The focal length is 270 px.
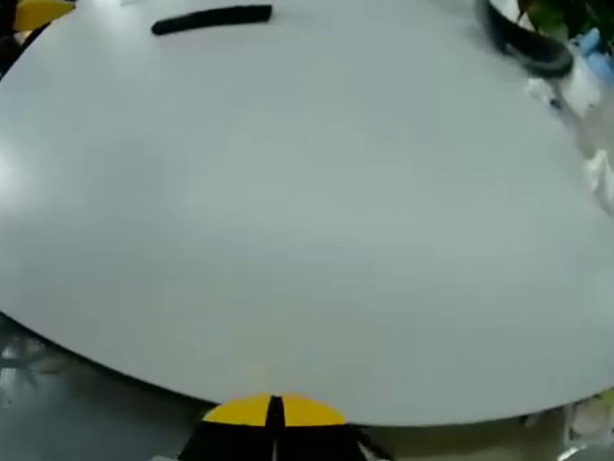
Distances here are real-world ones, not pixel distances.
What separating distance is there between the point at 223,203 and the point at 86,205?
0.118 m

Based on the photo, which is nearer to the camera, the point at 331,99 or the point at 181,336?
the point at 181,336

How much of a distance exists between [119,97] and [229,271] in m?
0.219

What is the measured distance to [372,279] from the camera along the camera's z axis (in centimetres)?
15.4

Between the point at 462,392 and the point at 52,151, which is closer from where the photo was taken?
the point at 462,392

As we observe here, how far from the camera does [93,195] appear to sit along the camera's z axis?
0.549ft

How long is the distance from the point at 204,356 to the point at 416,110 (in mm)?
236

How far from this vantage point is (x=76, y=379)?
4.77 inches

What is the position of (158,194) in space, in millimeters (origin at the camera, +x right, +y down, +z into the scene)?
(-100, -27, 168)

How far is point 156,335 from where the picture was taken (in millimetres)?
138

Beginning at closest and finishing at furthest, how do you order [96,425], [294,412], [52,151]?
[294,412] → [96,425] → [52,151]

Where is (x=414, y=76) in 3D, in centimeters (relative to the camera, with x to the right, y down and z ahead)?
(10.4, -14.7, 21.7)

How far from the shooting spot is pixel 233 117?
190 mm

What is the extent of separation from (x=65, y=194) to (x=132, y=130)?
0.081 metres

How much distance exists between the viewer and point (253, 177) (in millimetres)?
173

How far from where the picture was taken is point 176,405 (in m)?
0.128

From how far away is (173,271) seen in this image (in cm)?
15.1
